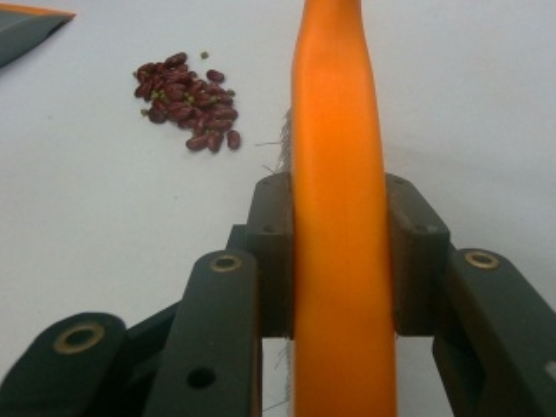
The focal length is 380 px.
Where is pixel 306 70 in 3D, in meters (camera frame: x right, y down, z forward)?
(0.006, -0.029, 0.080)

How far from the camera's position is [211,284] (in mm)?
68

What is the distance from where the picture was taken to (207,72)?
10.98 inches

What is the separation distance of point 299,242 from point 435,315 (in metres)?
0.032

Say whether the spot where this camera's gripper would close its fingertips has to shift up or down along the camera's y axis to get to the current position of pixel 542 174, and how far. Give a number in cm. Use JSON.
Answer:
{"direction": "up", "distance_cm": 2.2}

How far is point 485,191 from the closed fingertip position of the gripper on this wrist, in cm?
10.3

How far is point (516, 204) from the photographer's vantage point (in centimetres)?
16.5

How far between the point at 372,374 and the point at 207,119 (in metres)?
0.205

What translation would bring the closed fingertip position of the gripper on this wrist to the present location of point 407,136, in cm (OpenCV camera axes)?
(5.4, -4.6, 9.1)

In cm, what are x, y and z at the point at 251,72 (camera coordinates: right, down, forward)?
(-1.9, -9.7, 27.0)

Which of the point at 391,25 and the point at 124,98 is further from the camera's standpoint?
the point at 124,98

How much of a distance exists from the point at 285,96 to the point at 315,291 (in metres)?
0.190

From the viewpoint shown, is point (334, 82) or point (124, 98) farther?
point (124, 98)

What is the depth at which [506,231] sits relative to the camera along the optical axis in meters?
0.159

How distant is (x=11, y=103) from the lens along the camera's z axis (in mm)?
332

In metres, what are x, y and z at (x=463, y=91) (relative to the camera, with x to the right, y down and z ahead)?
(0.106, -0.067, 0.208)

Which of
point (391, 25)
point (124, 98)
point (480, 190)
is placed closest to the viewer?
point (480, 190)

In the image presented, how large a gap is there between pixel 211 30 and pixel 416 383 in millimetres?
295

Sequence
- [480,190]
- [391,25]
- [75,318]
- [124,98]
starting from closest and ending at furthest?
[75,318] → [480,190] → [391,25] → [124,98]

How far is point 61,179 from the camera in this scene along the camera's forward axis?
0.854 feet

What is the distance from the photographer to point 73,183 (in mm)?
255

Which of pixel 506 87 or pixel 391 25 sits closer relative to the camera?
pixel 506 87

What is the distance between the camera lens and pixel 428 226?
2.93 inches

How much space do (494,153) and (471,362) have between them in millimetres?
148

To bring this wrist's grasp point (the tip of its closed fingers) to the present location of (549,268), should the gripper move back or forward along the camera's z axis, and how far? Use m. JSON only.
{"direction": "forward", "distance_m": 0.035}

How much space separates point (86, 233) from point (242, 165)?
0.327 ft

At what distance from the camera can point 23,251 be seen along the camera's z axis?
9.23 inches
